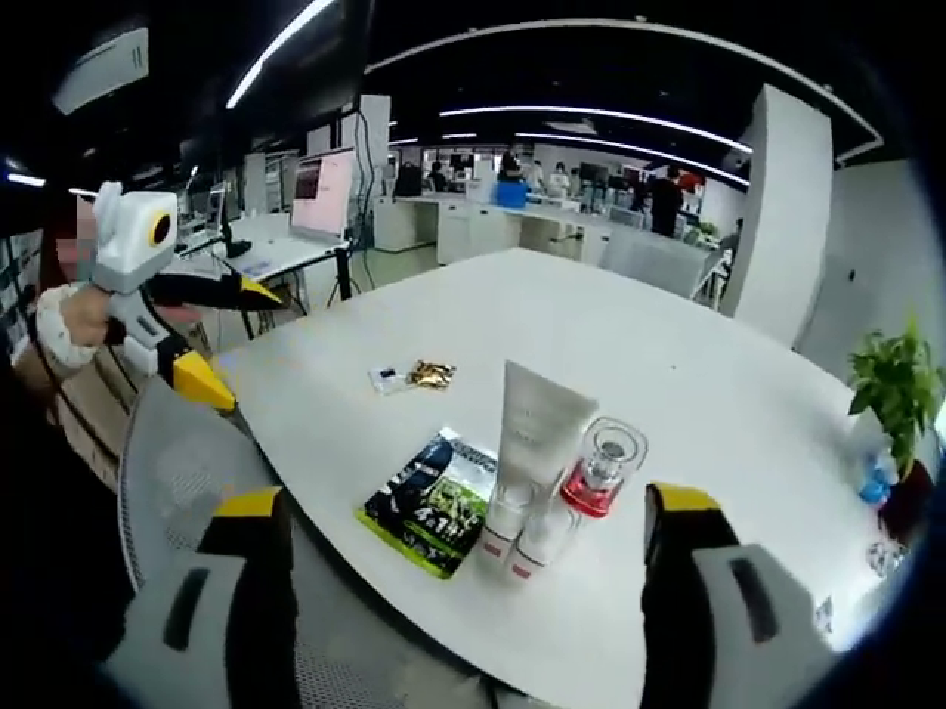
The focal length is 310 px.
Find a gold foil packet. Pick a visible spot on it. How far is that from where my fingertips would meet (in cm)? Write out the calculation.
Where the fingertips would meet: at (494, 479), depth ≈ 12.8 cm
Gold foil packet: at (429, 375), depth ≈ 47.3 cm
Ahead = object depth - fingertip depth = 47.3 - 12.8 = 34.5 cm
Right of the fingertips ≈ -7.1 cm
Down from the fingertips ≈ -2.0 cm
Distance = √(ahead² + right² + down²) = √(34.5² + (-7.1)² + (-2.0)²) = 35.3 cm
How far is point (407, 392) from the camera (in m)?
0.437
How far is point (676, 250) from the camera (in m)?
0.986
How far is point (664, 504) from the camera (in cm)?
7.4
